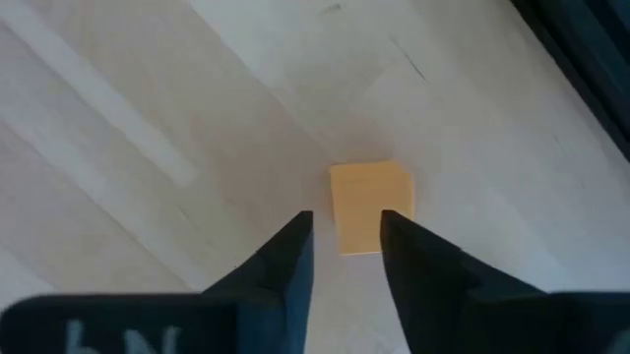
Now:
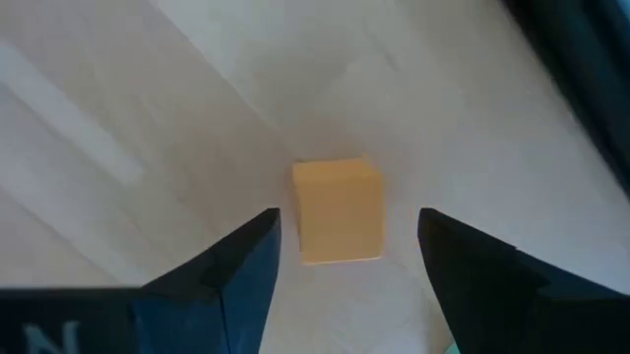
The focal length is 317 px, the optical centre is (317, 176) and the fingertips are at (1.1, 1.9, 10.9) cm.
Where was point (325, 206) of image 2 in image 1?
[359, 201]
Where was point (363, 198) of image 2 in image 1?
[393, 193]
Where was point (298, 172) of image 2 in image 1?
[333, 173]
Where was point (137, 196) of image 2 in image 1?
[191, 195]
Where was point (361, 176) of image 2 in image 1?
[391, 174]
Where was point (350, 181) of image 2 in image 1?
[382, 178]
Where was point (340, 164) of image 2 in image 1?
[371, 164]
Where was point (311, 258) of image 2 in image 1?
[346, 249]
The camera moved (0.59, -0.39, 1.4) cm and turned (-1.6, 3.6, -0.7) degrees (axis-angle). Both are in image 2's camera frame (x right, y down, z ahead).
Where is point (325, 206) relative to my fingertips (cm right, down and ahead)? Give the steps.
In image 1: (359, 201)
Lens distortion: small
With the camera's turn undone = (359, 201) rotated by (1.6, -3.6, 0.7) degrees = (339, 192)
Parallax in x = 339 − 325 = 14 px
Pixels from centre = 339 − 317 = 22 px
Depth = (focal length × move right − pixels from centre × move ahead) / parallax = (317 × 0.59 − 22 × 1.4) / 14 = (187.03 − 30.8) / 14 = 156.23 / 14 = 11.2 cm
Right of the camera = (x − centre x) × depth / focal length = (325 − 317) × 11.2 / 317 = 0.3 cm
Down from the camera = (y − centre y) × depth / focal length = (206 − 176) × 11.2 / 317 = 1.1 cm
From the fingertips = (right, down, depth) − fingertips = (0.3, 1.1, 11.2) − (1.1, 1.9, 10.9) = (-0.8, -0.8, 0.3) cm
If I closed now, would that point be between the fingertips? yes
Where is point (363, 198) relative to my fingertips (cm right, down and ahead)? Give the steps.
In image 1: (393, 193)
Lens distortion: small
With the camera's turn undone = (393, 193) rotated by (1.6, -3.6, 0.7) degrees = (372, 185)
Parallax in y = 185 − 198 = -13 px
Pixels from centre = 185 − 176 = 9 px
Depth = (focal length × move down − pixels from centre × move ahead) / parallax = (317 × (-0.39) − 9 × 1.4) / (-13) = (-123.63 − 12.6) / (-13) = -136.23 / (-13) = 10.5 cm
Right of the camera = (x − centre x) × depth / focal length = (363 − 317) × 10.5 / 317 = 1.5 cm
Down from the camera = (y − centre y) × depth / focal length = (198 − 176) × 10.5 / 317 = 0.7 cm
From the fingertips = (right, down, depth) − fingertips = (1.5, 0.7, 10.5) − (1.1, 1.9, 10.9) = (0.4, -1.2, -0.4) cm
If I closed now, would that point be between the fingertips? maybe
